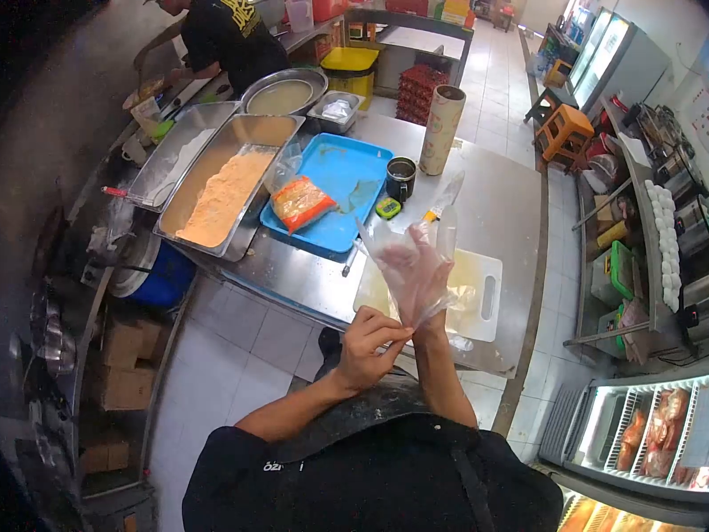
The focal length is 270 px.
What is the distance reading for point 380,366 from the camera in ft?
1.122

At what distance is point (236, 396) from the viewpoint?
1406 mm

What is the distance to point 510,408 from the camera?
125.9cm

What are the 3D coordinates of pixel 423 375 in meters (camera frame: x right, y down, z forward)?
(0.102, 0.164, 0.376)

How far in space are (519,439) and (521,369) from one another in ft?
1.516

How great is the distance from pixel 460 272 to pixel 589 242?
148.0cm

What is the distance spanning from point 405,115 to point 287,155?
1.490m

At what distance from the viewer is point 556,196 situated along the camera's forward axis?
167.0cm

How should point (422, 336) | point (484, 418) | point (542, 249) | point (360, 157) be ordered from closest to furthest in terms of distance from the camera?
1. point (422, 336)
2. point (360, 157)
3. point (484, 418)
4. point (542, 249)

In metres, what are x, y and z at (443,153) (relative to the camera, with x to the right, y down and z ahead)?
(0.264, -0.346, 0.751)

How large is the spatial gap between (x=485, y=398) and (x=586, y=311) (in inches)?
33.90

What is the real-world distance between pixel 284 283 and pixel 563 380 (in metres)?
1.927

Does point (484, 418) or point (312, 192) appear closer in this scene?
point (312, 192)

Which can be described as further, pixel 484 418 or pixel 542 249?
pixel 542 249

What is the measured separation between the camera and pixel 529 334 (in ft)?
4.321

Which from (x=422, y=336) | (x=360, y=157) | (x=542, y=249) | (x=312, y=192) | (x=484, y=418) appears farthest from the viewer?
(x=542, y=249)

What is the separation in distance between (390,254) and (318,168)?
0.598 meters

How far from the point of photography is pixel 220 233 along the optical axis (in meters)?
0.834

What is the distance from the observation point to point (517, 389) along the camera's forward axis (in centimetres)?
128.9

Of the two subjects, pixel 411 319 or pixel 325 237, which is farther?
pixel 325 237

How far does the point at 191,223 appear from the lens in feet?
2.627

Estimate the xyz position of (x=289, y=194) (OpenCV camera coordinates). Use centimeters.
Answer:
(-18.6, -20.0, 73.4)

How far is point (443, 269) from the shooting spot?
0.319 meters
